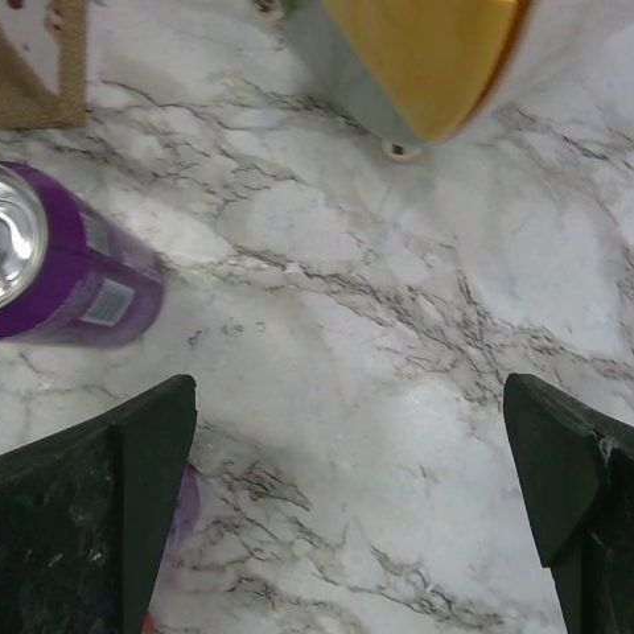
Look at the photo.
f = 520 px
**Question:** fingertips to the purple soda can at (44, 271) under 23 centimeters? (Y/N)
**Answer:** Y

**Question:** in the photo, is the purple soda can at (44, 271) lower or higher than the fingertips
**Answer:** higher

